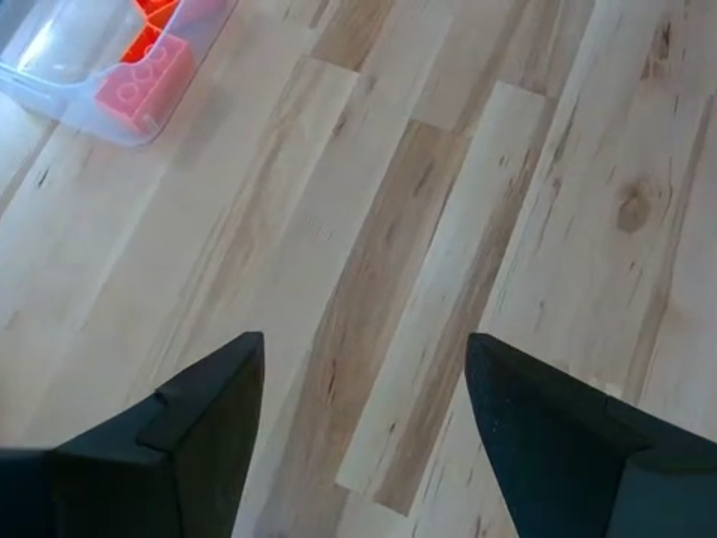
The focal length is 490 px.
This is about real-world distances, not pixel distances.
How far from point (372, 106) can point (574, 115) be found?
0.430 ft

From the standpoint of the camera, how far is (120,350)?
10.91 inches

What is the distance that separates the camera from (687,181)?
31.3cm

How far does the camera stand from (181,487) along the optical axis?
5.9cm

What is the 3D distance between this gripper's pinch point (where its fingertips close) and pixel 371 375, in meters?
0.173

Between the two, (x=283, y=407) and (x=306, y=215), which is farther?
(x=306, y=215)

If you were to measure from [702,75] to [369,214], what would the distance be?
241mm

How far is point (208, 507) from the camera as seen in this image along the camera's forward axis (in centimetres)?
7.0

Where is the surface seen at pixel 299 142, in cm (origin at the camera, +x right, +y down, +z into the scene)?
(-3.9, -8.2, 31.4)

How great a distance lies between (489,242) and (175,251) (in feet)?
0.632

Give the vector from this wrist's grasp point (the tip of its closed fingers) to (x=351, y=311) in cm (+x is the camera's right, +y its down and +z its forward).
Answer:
(-0.8, 0.5, 17.7)

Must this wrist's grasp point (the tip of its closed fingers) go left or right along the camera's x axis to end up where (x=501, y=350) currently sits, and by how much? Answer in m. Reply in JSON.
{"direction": "right", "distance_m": 0.025}

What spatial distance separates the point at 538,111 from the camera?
0.323 m

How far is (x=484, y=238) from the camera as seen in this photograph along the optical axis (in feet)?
0.986

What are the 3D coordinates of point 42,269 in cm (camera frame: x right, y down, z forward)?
(-19.7, 0.0, 28.8)

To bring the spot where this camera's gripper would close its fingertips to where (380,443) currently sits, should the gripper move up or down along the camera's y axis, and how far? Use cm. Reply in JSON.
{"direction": "down", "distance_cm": 7.7}

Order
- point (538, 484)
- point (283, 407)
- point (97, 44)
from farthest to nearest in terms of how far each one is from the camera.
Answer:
point (97, 44) → point (283, 407) → point (538, 484)

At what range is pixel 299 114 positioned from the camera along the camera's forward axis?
0.320 metres

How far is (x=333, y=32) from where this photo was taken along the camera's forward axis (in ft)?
1.104

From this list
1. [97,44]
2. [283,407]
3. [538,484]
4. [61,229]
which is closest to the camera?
[538,484]

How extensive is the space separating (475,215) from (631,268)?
9.6 centimetres

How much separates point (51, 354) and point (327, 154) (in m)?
0.208

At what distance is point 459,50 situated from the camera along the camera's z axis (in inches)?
13.17

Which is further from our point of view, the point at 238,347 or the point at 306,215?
the point at 306,215

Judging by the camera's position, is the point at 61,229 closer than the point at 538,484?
No

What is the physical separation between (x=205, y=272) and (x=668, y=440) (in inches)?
10.37

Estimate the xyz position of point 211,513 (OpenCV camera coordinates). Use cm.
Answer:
(-2.2, 3.7, 7.0)
